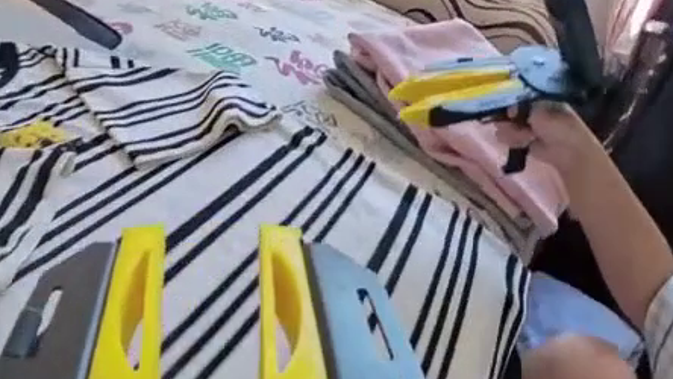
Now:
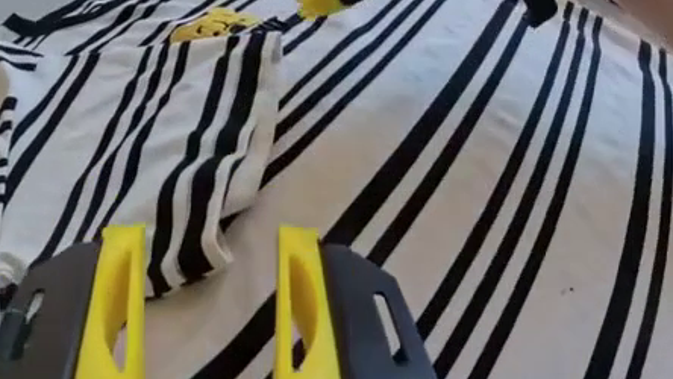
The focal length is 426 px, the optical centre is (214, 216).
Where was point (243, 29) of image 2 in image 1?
[49, 145]
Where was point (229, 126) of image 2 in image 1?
[9, 226]
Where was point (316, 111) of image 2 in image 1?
[81, 224]
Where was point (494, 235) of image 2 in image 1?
[184, 337]
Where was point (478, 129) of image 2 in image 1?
[203, 254]
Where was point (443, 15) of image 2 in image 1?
[218, 156]
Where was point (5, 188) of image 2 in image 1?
out of view
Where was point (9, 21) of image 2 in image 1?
out of view
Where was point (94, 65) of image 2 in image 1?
out of view
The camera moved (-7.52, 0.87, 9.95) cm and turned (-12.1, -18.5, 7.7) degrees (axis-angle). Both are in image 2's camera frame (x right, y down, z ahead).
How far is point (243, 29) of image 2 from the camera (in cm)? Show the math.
In image 1: (49, 145)
Lens distortion: too large to triangulate
Estimated depth ≈ 37.5 cm
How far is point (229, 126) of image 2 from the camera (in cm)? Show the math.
In image 1: (9, 226)
Lens distortion: too large to triangulate
Estimated depth ≈ 30.0 cm
